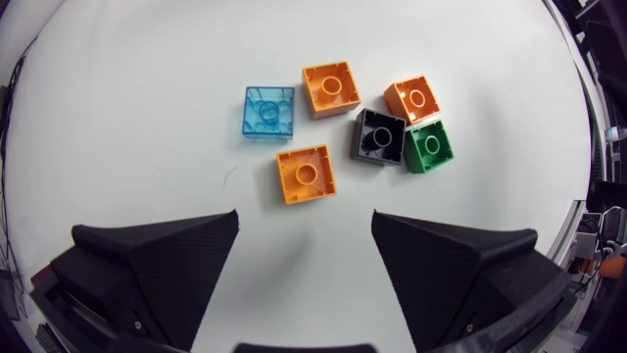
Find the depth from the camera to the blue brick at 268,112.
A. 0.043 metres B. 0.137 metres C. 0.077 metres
B.
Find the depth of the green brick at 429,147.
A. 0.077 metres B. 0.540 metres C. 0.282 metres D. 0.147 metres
D.
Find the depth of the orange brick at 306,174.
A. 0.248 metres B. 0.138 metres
B.
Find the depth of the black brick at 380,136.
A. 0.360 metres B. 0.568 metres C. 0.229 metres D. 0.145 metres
D.
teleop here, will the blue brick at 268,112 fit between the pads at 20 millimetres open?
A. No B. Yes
A.
